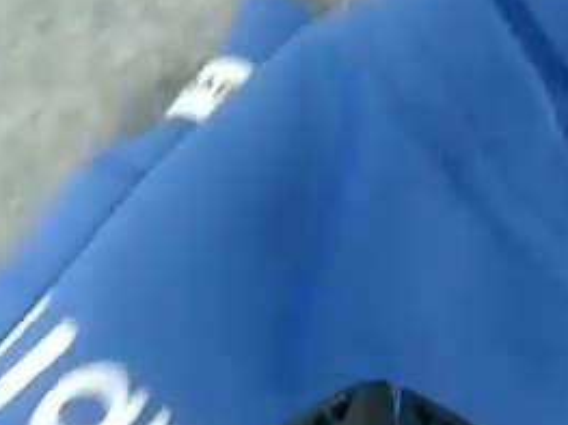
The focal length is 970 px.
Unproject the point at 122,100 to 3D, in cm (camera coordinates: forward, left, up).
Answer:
(18.4, 2.8, 2.0)

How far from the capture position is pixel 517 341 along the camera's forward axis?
0.153 m

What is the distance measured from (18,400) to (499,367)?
0.075 meters

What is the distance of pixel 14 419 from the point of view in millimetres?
160

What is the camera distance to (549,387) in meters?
0.153

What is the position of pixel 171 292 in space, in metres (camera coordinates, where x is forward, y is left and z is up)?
(0.157, 0.017, -0.013)

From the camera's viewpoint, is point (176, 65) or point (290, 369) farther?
point (176, 65)

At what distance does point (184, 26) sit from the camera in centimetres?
18.5

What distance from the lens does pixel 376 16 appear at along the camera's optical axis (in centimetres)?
16.2

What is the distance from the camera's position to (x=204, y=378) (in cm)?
15.7

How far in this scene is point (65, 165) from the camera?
0.603 feet

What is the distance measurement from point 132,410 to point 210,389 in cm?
1.2

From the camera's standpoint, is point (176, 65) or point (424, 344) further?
point (176, 65)

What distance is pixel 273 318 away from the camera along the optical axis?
0.155 metres

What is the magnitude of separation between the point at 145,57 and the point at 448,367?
0.262ft

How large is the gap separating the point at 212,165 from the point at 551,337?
0.199ft
